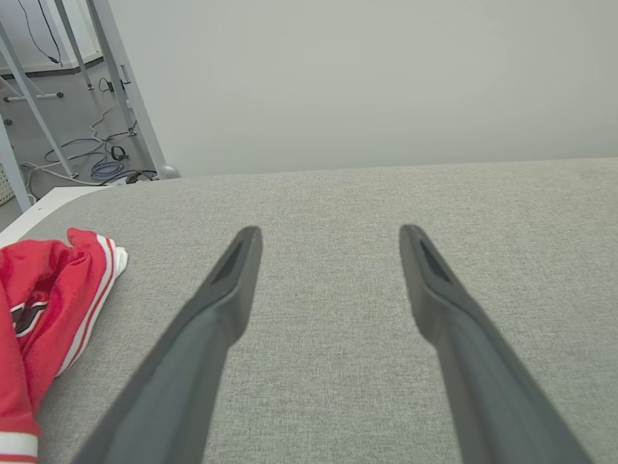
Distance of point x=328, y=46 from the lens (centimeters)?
56 cm
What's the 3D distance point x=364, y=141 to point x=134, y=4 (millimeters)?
458 mm
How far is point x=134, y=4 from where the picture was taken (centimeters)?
55 cm
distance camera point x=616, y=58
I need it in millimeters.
515 mm
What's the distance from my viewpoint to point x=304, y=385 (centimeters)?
23 cm
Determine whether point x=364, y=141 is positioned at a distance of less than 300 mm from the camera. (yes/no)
no
